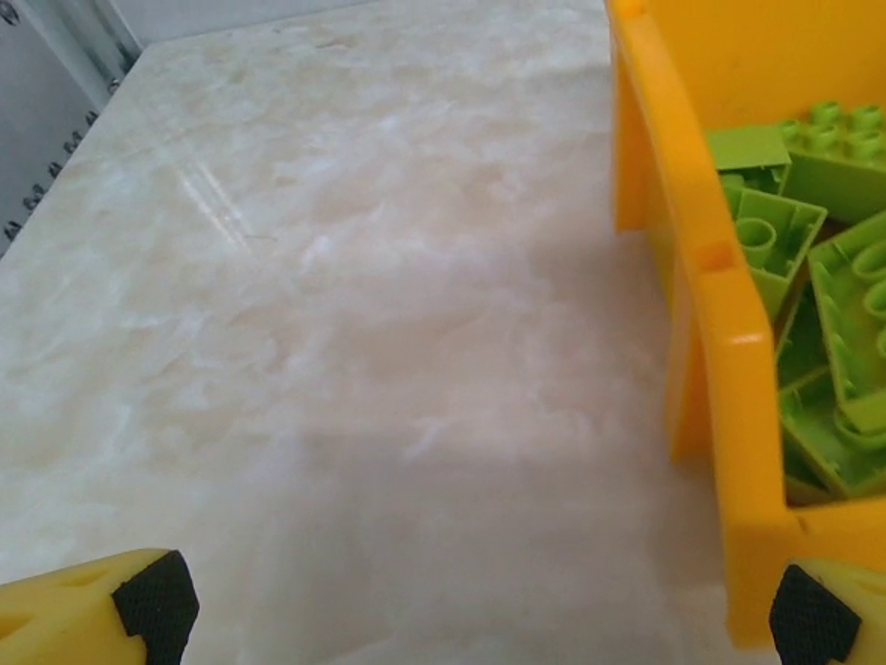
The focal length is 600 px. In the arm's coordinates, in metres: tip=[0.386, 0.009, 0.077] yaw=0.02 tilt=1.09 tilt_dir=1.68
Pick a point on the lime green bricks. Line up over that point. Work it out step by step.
Lime green bricks: pixel (871, 310)
Going straight down, the gripper lands at: (520, 662)
Offset right in the image: about 0.088 m
Offset up in the image: about 0.064 m
Image right, in the arm's axes = (cos(yaw), sin(yaw)) = (cos(0.02), sin(0.02)) = (1.000, 0.020)
Image up, in the arm's axes = (-sin(yaw), cos(yaw)) = (-0.020, 1.000)
Move = offset right * image right + offset up * image up = 0.088 * (1.000, 0.020) + 0.064 * (-0.020, 1.000) = (0.087, 0.066) m
Goal = tip + move = (0.386, 0.009) + (0.087, 0.066) = (0.473, 0.075) m
Length of the move = sqrt(0.087^2 + 0.066^2) = 0.109 m
Lined up before the move (within 0.02 m)? 0.109 >= 0.02, so no
